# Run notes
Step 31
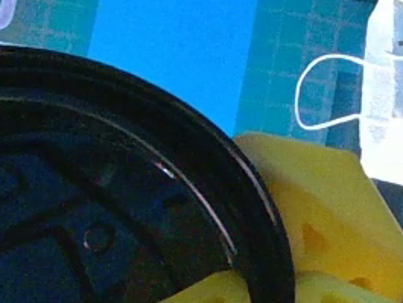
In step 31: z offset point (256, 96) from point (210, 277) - 622 mm
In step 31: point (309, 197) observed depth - 96 mm
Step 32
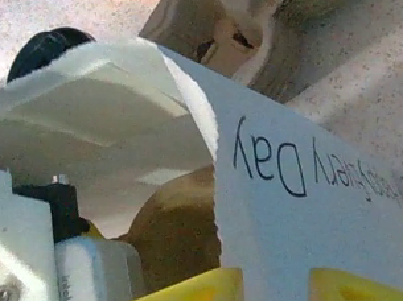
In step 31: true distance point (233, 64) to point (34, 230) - 625 mm
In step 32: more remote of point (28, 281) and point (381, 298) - point (28, 281)
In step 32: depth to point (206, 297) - 81 mm
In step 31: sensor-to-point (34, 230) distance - 106 mm
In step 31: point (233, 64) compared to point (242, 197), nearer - point (242, 197)
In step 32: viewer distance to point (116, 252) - 143 mm
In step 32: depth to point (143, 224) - 250 mm
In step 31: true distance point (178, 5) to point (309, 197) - 651 mm
